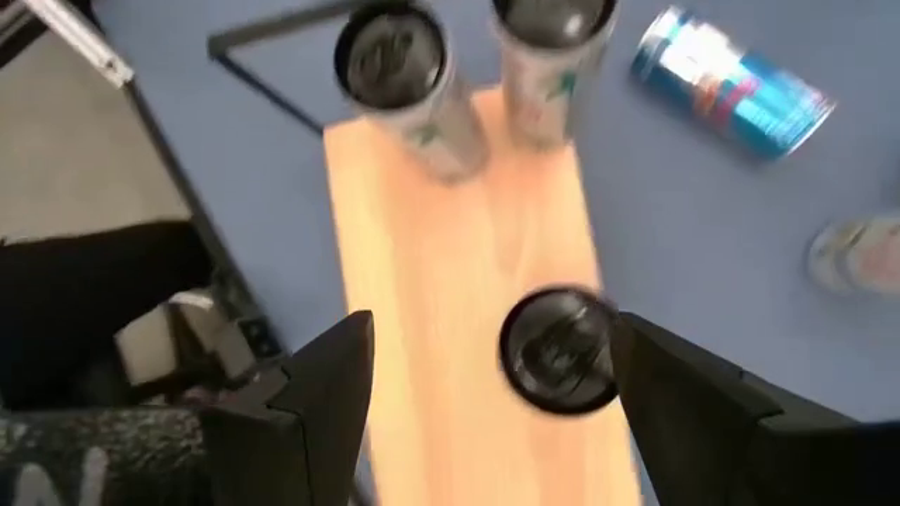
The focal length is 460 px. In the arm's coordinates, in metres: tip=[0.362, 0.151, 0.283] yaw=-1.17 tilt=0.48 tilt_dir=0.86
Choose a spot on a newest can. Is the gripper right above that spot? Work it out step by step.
Newest can: pixel (551, 61)
Spot straight below the gripper: (527, 312)
Offset right in the image ≈ 0.012 m
Offset up in the image ≈ 0.115 m
Image right, in the arm's axes = (cos(yaw), sin(yaw)) = (cos(-1.17), sin(-1.17)) = (0.390, -0.921)
Image up, in the arm's axes = (-sin(yaw), cos(yaw)) = (0.921, 0.390)
Move = offset right × image right + offset up × image up = 0.012 × (0.390, -0.921) + 0.115 × (0.921, 0.390) = (0.111, 0.034) m
Goal = tip + move = (0.362, 0.151) + (0.111, 0.034) = (0.473, 0.185) m
Length of the move = √(0.111² + 0.034²) = 0.116 m
Lined up (within 0.02 m)? 0.116 ≥ 0.02, so no
